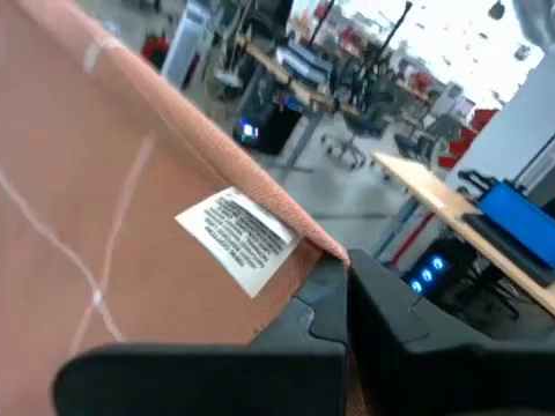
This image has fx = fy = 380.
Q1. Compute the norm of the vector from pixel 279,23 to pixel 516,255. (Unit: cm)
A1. 301.0 cm or so.

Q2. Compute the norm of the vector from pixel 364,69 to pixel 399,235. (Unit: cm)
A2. 186.1 cm or so.

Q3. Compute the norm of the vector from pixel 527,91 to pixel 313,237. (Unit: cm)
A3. 478.2 cm or so.

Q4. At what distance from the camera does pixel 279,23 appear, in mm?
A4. The camera is 3695 mm from pixel 279,23.

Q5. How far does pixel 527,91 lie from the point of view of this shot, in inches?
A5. I'd estimate 150.8 in.

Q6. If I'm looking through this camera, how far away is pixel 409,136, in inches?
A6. Roughly 186.4 in from the viewpoint.

